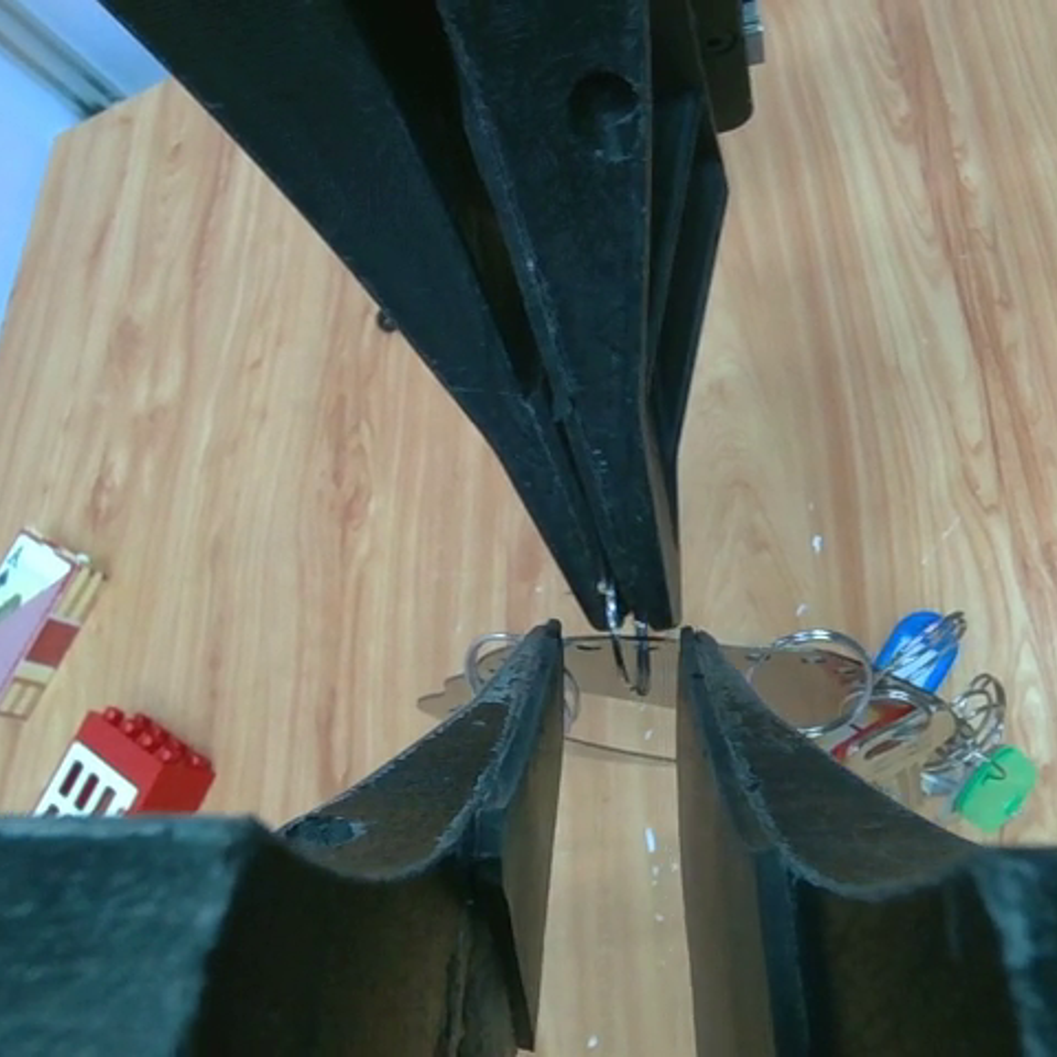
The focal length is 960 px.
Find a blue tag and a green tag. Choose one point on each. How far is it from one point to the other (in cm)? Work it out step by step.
Blue tag: pixel (921, 644), depth ≈ 32.6 cm
Green tag: pixel (994, 789), depth ≈ 30.0 cm
Difference in the image plane ≈ 4.6 cm
Depth difference = 32.6 - 30.0 = 2.6 cm
Distance = sqrt(difference in the image plane^2 + depth difference^2) = sqrt(4.6^2 + 2.6^2) = 5.3 cm
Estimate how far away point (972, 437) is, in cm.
34.9
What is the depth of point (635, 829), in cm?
34.9
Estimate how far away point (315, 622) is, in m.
0.45
